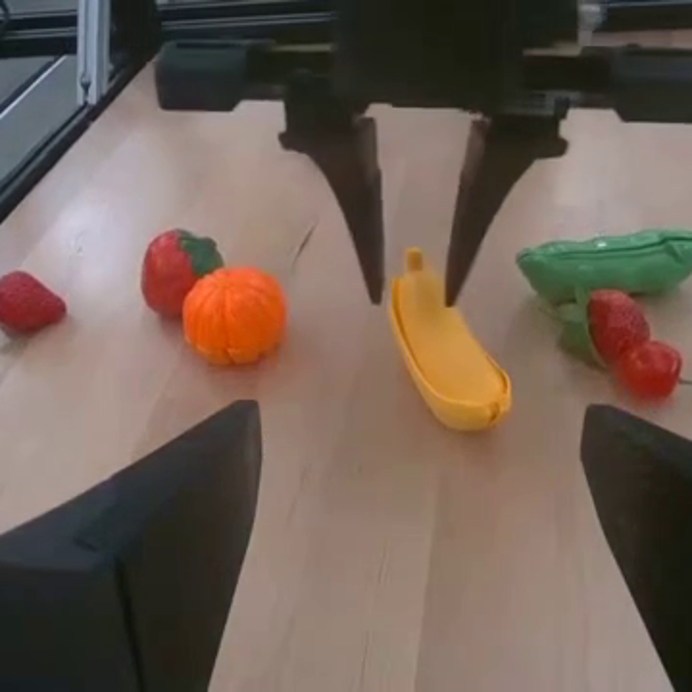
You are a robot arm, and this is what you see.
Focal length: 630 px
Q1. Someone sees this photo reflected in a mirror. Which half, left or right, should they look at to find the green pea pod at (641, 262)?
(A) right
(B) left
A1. B

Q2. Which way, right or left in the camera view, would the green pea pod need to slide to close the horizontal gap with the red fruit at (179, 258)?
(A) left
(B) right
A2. A

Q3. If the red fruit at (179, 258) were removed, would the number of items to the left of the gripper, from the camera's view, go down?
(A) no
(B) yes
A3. B

